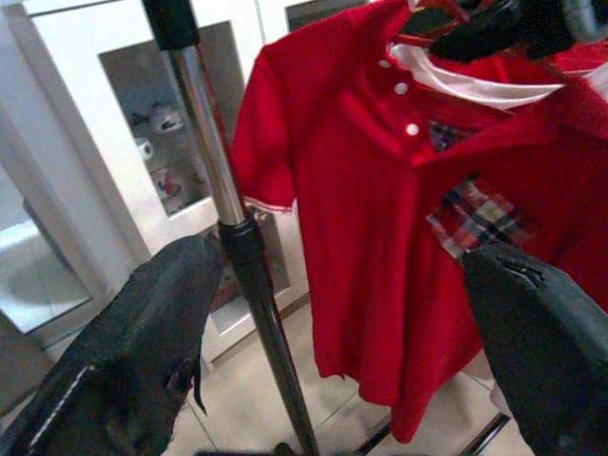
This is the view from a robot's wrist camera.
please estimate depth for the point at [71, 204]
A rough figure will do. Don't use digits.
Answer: eighty-five centimetres
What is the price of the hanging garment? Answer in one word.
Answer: Unknown
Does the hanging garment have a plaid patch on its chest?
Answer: Yes, it does.
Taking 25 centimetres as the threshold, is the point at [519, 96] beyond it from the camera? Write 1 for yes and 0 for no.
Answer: 1
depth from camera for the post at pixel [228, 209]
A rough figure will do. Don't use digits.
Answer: twenty-six centimetres
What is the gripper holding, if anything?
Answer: Nothing, as far as I can see.
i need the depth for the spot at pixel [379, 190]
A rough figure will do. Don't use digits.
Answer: forty-four centimetres
